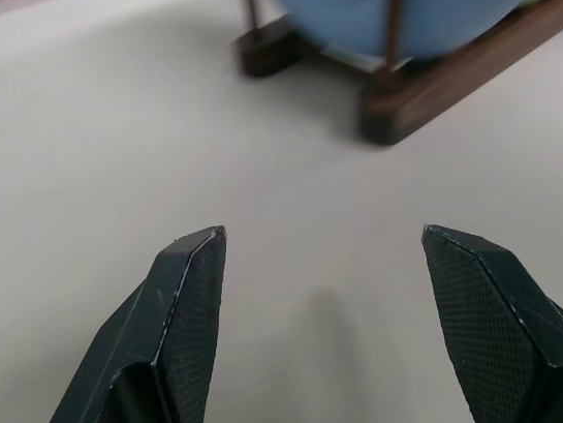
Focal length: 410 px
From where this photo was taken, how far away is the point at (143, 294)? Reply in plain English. Maybe 2.7 in.
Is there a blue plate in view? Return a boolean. True
